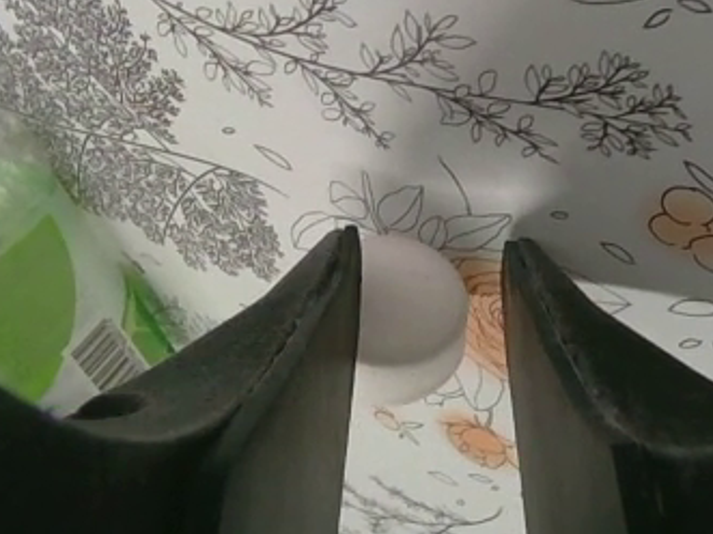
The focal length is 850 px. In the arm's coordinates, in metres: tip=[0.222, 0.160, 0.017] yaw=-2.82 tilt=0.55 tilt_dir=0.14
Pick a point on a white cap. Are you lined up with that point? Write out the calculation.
White cap: at (406, 319)
Where the gripper would land: (453, 223)
Offset right in the image ≈ 0.000 m
Offset up in the image ≈ -0.009 m
Image right, in the arm's axes = (cos(yaw), sin(yaw)) = (cos(-2.82), sin(-2.82)) = (-0.949, -0.316)
Image up, in the arm's axes = (-sin(yaw), cos(yaw)) = (0.316, -0.949)
Move = offset right × image right + offset up × image up = 0.000 × (-0.949, -0.316) + (-0.009) × (0.316, -0.949) = (-0.003, 0.009) m
New position = tip + move = (0.222, 0.160) + (-0.003, 0.009) = (0.219, 0.169) m
Length of the move = √((-0.003)² + 0.009²) = 0.009 m
Lined up (within 0.02 m)? 0.009 < 0.02, so yes
